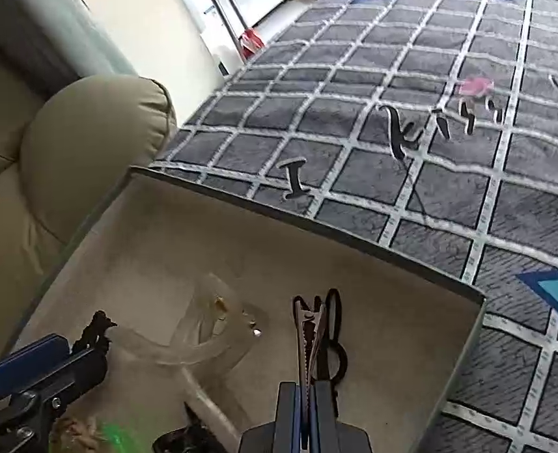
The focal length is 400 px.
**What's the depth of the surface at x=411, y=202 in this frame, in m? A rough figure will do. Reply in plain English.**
Its depth is about 0.19 m.

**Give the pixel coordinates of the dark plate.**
I can't find the dark plate in this picture.

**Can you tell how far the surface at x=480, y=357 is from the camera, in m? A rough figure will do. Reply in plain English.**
About 0.14 m.

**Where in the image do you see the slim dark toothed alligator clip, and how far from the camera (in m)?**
x=308, y=335, 0.16 m

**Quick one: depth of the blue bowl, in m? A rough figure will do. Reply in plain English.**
This photo doesn't show any blue bowl.

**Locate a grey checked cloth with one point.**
x=506, y=163

